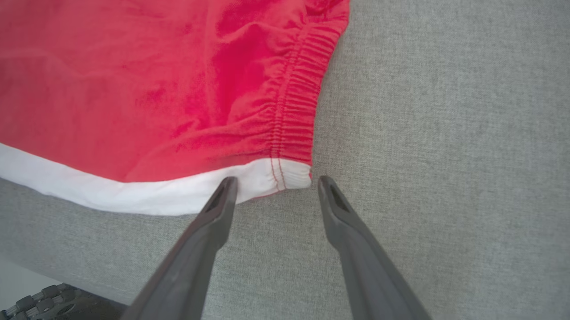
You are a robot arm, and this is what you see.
From where the picture was taken, the point at (447, 259) is about 11.3 centimetres away.
The estimated depth of the point at (356, 263) from the camera is 6.6 centimetres.
The point at (88, 302) lies at roughly 35.4 centimetres from the camera.
The picture puts the point at (94, 220) at a depth of 14.2 centimetres.
As the crow flies, the point at (88, 302) to the point at (162, 121) is 43.7 centimetres.
